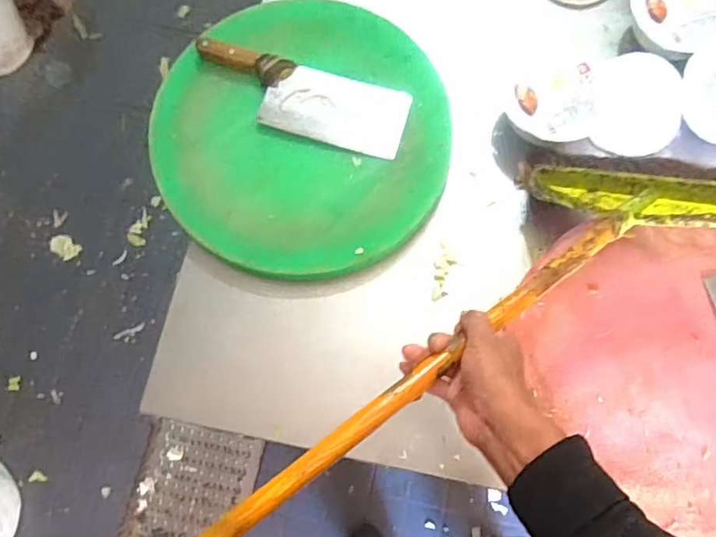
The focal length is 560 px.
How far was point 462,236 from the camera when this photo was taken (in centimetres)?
77.3

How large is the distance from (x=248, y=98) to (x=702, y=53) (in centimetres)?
62.3

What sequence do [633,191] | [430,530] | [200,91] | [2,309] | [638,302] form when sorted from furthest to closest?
[2,309] → [430,530] → [200,91] → [638,302] → [633,191]

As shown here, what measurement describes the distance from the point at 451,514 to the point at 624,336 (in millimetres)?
903

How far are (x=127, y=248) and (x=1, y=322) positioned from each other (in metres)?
0.402

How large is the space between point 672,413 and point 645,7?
55.6 cm

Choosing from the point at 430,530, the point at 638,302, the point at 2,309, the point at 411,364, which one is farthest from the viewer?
the point at 2,309

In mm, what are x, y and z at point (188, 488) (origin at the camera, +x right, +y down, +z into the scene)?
(-448, 586, 1448)

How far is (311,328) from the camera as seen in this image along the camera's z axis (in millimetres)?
771

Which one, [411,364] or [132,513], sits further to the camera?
[132,513]

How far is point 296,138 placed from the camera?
79.8 cm

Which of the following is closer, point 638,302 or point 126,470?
point 638,302

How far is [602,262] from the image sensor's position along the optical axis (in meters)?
0.721

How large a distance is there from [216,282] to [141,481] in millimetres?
954

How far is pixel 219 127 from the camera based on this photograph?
2.619 ft

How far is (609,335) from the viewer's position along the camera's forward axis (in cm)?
69.0

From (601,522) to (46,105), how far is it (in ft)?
6.371

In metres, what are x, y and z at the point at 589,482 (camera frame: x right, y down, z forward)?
(0.171, 0.158, 0.390)

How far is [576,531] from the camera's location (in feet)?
1.236

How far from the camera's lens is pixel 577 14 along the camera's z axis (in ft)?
2.923

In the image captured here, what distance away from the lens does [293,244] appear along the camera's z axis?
76.1 cm

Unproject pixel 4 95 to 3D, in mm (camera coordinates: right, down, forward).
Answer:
(-1074, -516, 1828)

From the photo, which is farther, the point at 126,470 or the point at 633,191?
the point at 126,470
